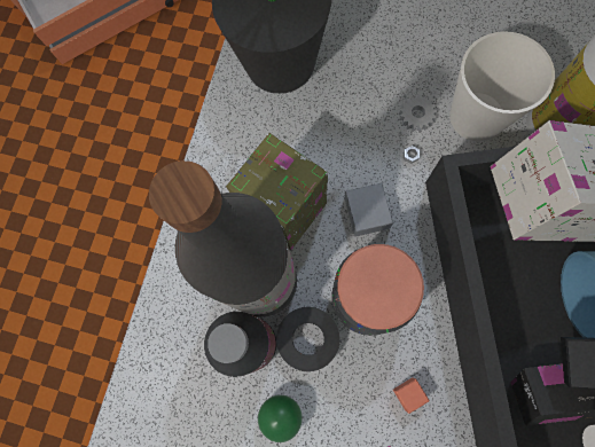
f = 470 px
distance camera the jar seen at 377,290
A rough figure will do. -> Close to 394 mm.
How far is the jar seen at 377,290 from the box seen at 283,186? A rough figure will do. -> My estimate is 124 mm.
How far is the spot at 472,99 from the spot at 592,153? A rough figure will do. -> Just about 118 mm.
